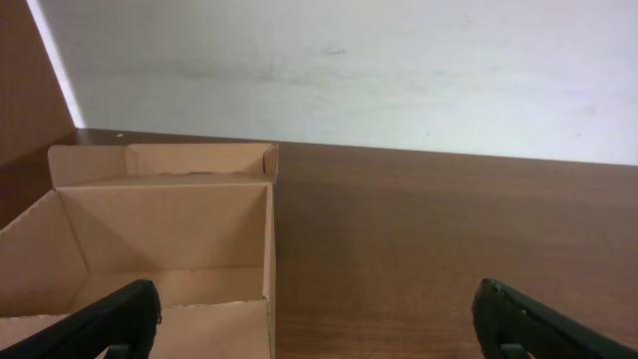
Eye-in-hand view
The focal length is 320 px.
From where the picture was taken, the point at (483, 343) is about 9cm away.
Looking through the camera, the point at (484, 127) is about 58cm away.
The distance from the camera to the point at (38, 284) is 26cm.
